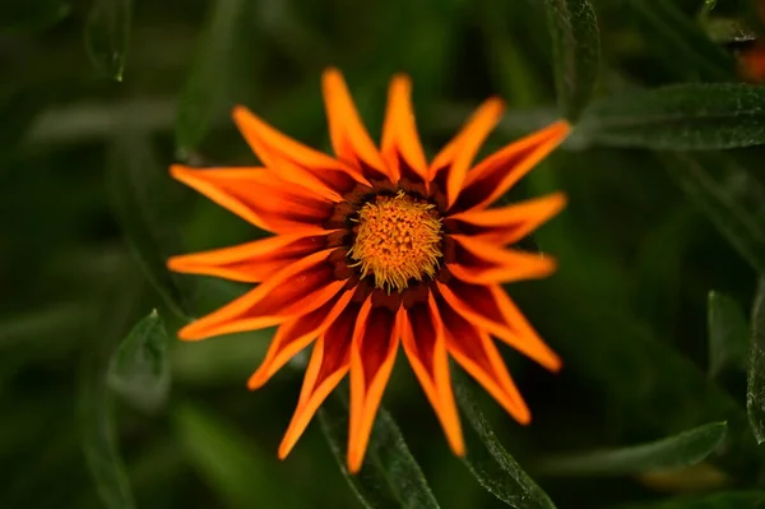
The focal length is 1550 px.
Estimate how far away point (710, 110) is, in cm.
33.9
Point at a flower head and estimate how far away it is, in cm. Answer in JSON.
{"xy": [379, 257], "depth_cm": 31.2}
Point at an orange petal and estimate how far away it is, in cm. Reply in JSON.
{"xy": [370, 374], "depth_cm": 28.9}
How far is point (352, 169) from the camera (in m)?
0.290
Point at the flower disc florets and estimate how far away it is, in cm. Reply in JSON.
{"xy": [397, 240], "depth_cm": 31.2}
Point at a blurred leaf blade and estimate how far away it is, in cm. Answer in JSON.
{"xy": [643, 454], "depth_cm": 34.1}
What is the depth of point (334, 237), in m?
0.311
